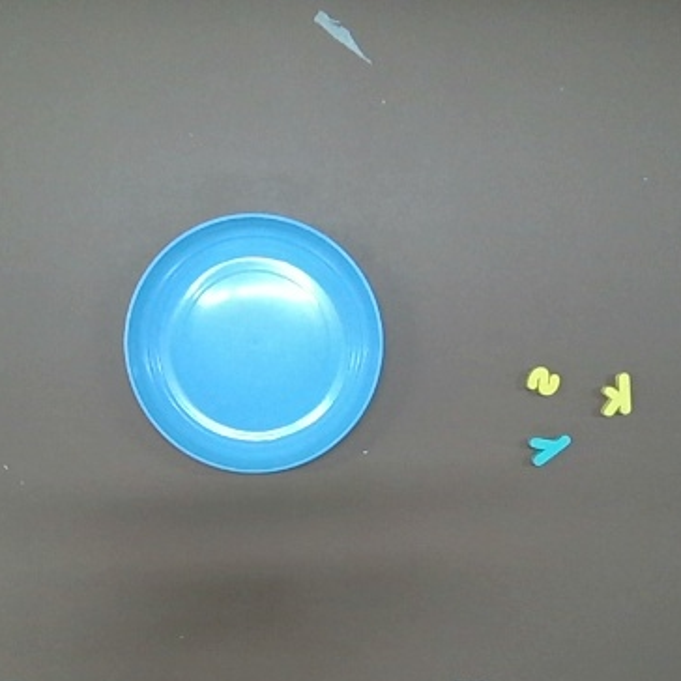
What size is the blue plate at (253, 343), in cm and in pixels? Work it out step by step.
True size: about 19.8 cm
Edge pixels: (163, 434), (345, 251)
Size in pixels = sqrt((345 - 163)^2 + (434 - 251)^2) = 258 px
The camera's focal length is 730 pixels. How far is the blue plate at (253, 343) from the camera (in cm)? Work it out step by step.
Distance from the camera = focal length * true size / size in pixels = 730 * 19.8 / 258 = 56.0 cm
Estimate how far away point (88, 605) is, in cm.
60.4
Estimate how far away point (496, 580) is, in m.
0.603
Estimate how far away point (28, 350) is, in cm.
57.7
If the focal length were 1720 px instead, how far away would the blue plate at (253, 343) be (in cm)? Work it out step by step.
Distance from the camera = focal length * true size / size in pixels = 1720 * 19.8 / 258 = 132.0 cm
